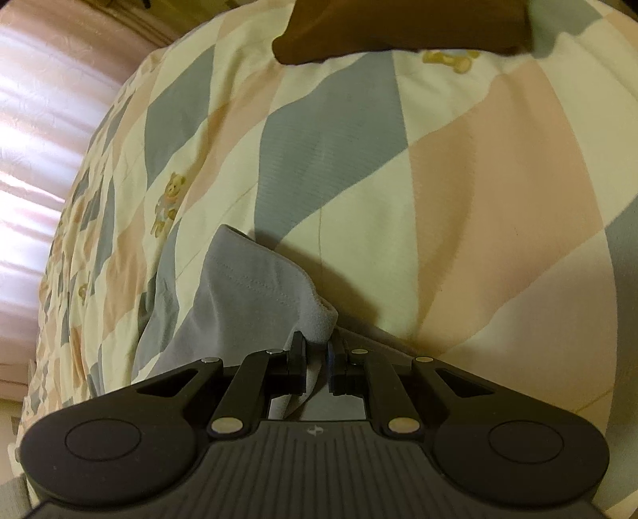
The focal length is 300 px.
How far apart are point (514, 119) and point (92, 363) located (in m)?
0.623

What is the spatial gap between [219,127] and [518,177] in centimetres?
30.6

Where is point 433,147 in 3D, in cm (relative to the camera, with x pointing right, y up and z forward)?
(7.1, 7.8, 16.5)

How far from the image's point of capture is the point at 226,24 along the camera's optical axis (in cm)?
32.4

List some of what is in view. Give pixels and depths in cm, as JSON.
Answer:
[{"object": "grey garment", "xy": [247, 288], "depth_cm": 17.1}, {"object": "bear-print quilt", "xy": [458, 208], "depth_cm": 15.4}]

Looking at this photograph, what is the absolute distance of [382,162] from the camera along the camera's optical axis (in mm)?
179

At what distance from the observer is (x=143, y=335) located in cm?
30.1

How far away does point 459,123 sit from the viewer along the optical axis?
0.160 metres

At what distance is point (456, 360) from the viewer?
0.133 meters

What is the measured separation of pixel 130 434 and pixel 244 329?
0.121 meters

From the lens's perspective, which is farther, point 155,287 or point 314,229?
point 155,287

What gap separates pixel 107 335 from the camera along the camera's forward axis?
358 mm

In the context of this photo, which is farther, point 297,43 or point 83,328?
point 83,328

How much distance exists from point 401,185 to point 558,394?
142 mm

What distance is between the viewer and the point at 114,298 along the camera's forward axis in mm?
364

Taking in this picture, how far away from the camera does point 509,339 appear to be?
11.6 cm

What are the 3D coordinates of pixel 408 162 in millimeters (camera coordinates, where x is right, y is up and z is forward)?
(55, 68, 171)

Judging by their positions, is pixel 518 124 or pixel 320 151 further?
pixel 320 151
